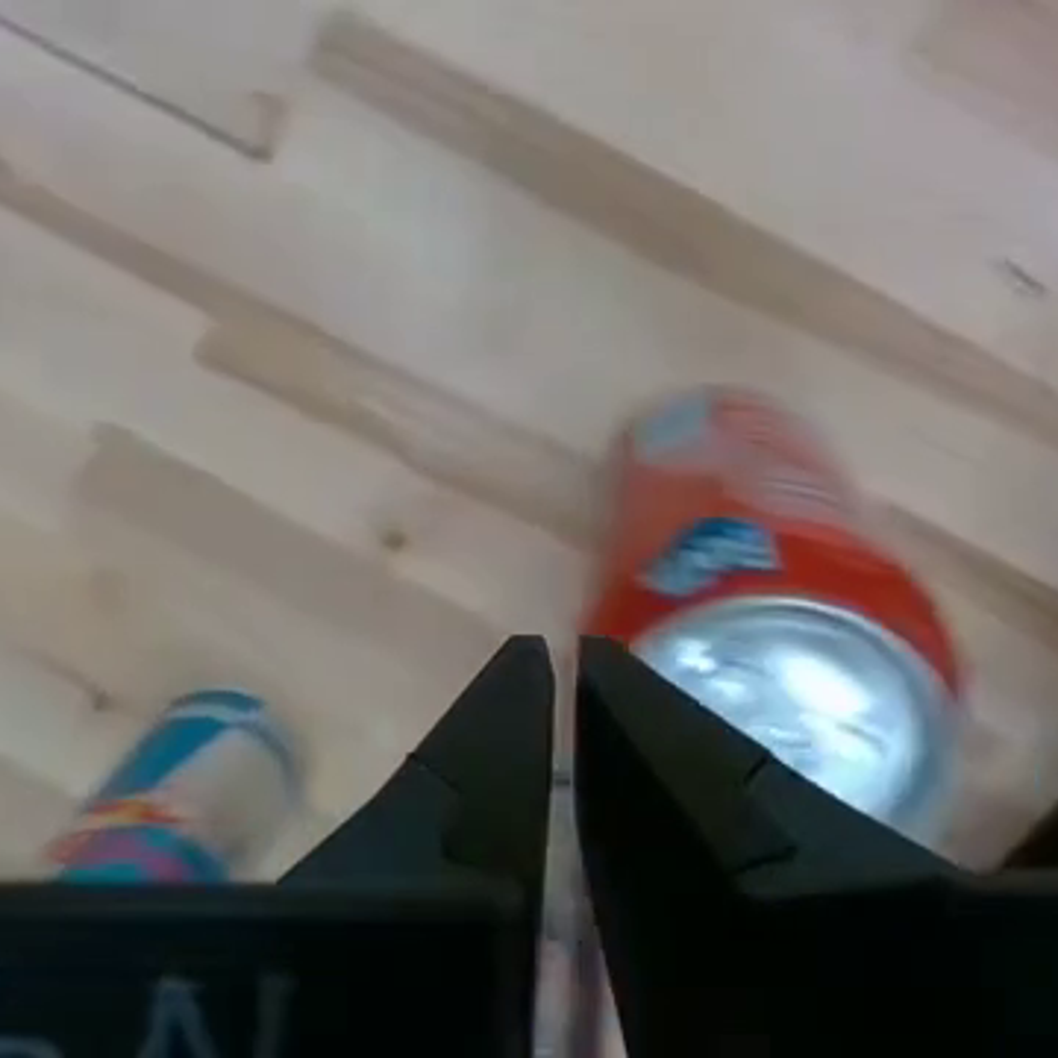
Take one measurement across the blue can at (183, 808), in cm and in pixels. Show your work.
True size ≈ 4.6 cm
Edge pixels: (125, 759), (246, 862)
Apparent size = √((246 - 125)² + (862 - 759)²) = 159 px
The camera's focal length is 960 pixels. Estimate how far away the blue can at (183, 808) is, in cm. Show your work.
Depth = focal length × true size / apparent size = 960 × 4.6 / 159 = 27.8 cm
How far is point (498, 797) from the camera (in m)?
0.07
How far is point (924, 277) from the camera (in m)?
0.23
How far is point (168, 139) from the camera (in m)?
0.25
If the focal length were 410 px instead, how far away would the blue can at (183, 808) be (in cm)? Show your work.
Depth = focal length × true size / apparent size = 410 × 4.6 / 159 = 11.9 cm
